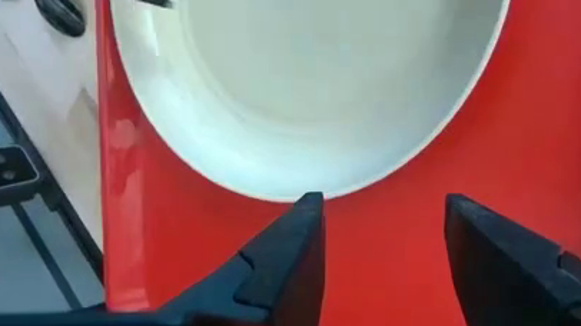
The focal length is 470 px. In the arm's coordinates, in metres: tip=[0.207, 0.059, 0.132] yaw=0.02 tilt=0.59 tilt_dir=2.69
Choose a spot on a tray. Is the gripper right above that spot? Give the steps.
Tray: at (557, 146)
Where the gripper would land: (516, 143)
Gap right in the picture ≈ 0.019 m
Gap up in the picture ≈ 0.000 m
Picture right, in the arm's axes = (cos(yaw), sin(yaw)) = (cos(0.02), sin(0.02)) = (1.000, 0.020)
Picture up, in the arm's axes = (-sin(yaw), cos(yaw)) = (-0.020, 1.000)
Move = gap right × picture right + gap up × picture up = 0.019 × (1.000, 0.020) + 0.000 × (-0.020, 1.000) = (0.019, 0.000) m
Goal = tip + move = (0.207, 0.059) + (0.019, 0.000) = (0.226, 0.059) m
Distance to move = √(0.019² + 0.000²) = 0.019 m
Lined up (within 0.02 m)? 0.019 < 0.02, so yes
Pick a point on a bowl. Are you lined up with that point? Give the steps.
Bowl: at (305, 67)
Where the gripper would land: (516, 143)
Gap right in the picture ≈ -0.119 m
Gap up in the picture ≈ 0.037 m
Picture right, in the arm's axes = (cos(yaw), sin(yaw)) = (cos(0.02), sin(0.02)) = (1.000, 0.020)
Picture up, in the arm's axes = (-sin(yaw), cos(yaw)) = (-0.020, 1.000)
Move = gap right × picture right + gap up × picture up = -0.119 × (1.000, 0.020) + 0.037 × (-0.020, 1.000) = (-0.120, 0.035) m
Goal = tip + move = (0.207, 0.059) + (-0.120, 0.035) = (0.087, 0.094) m
Distance to move = √((-0.120)² + 0.035²) = 0.125 m
Lined up (within 0.02 m)? 0.125 ≥ 0.02, so no
